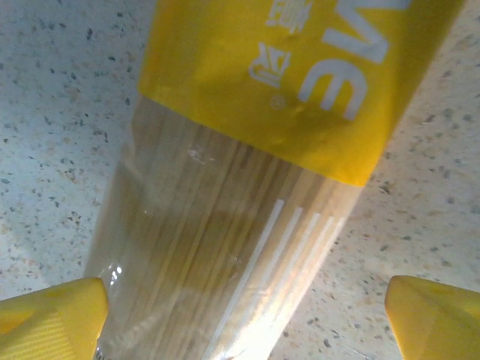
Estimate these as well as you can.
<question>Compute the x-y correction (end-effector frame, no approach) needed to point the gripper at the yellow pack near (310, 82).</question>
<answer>right by 0.016 m, up by 0.063 m</answer>
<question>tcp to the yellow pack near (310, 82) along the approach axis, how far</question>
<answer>approximately 0.008 m</answer>
